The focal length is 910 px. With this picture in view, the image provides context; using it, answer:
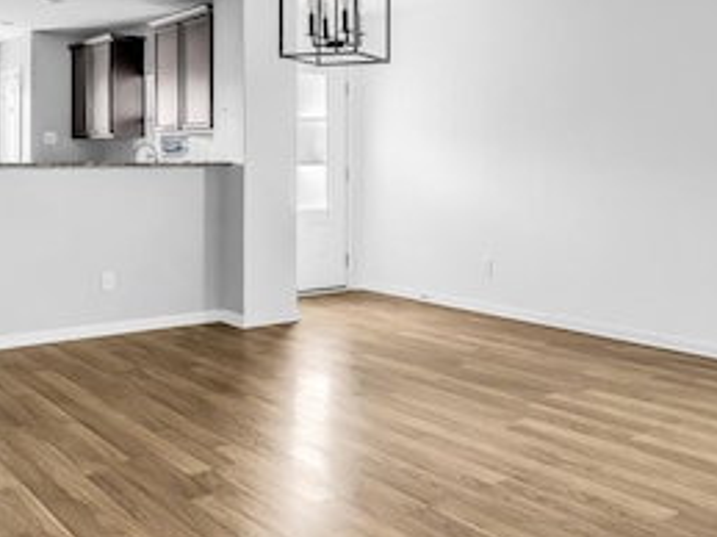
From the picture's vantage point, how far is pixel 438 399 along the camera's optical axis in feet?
14.8

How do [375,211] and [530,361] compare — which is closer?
[530,361]

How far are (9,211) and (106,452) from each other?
2.50 meters

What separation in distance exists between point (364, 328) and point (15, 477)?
3.15 metres

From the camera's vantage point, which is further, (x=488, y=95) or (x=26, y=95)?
(x=26, y=95)

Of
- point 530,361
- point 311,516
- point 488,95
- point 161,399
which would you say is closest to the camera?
point 311,516

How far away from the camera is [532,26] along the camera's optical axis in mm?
6294

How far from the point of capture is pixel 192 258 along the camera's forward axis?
6463mm

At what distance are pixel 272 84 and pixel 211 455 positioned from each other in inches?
128

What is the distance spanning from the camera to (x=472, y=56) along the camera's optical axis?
6826mm

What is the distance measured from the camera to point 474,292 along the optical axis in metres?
6.98

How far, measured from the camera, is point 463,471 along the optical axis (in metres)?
3.51

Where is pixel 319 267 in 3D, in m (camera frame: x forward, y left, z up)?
(7.86, 0.32, 0.03)

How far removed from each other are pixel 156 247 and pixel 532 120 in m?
2.76

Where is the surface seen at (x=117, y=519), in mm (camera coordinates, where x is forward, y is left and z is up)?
(3092, 774, -796)

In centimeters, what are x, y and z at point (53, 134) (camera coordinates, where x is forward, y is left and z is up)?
(922, 306, 138)

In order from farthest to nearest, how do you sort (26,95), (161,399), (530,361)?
1. (26,95)
2. (530,361)
3. (161,399)

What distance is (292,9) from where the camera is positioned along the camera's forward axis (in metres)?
6.36

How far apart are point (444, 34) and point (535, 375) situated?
125 inches

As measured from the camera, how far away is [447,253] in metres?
7.21

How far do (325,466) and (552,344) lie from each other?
8.58 feet

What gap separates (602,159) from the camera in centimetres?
590

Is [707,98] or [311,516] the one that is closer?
[311,516]
